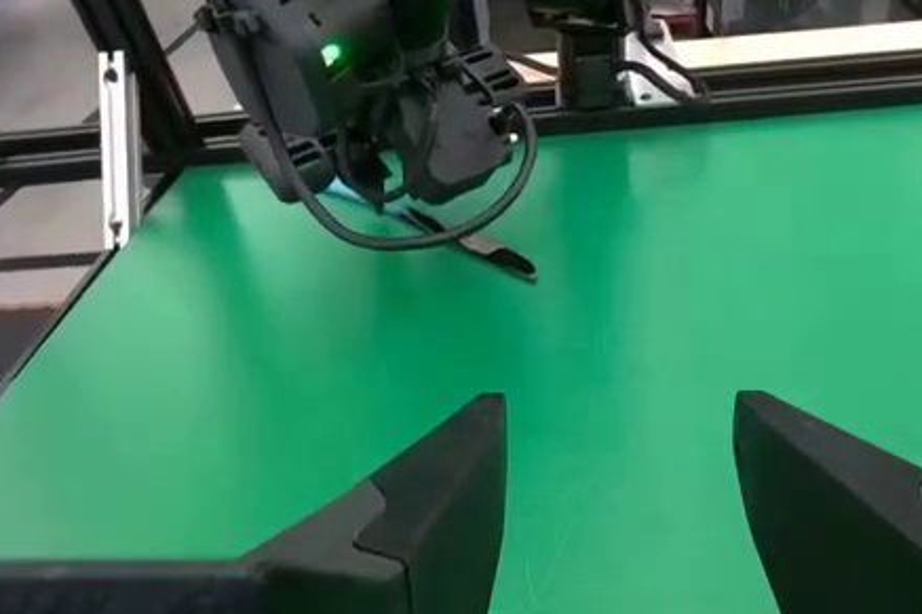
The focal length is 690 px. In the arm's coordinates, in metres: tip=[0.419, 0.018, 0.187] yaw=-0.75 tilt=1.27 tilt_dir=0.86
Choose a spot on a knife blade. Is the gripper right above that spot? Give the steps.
Knife blade: pixel (496, 258)
Where the gripper would land: below the picture
Gap right in the picture ≈ -0.072 m
Gap up in the picture ≈ 0.295 m
Picture right, in the arm's axes = (cos(yaw), sin(yaw)) = (cos(-0.75), sin(-0.75)) = (0.732, -0.682)
Picture up, in the arm's axes = (-sin(yaw), cos(yaw)) = (0.682, 0.732)
Move = gap right × picture right + gap up × picture up = -0.072 × (0.732, -0.682) + 0.295 × (0.682, 0.732) = (0.148, 0.265) m
Goal = tip + move = (0.419, 0.018) + (0.148, 0.265) = (0.567, 0.283) m
Length of the move = √(0.148² + 0.265²) = 0.304 m
Lined up (within 0.02 m)? 0.304 ≥ 0.02, so no
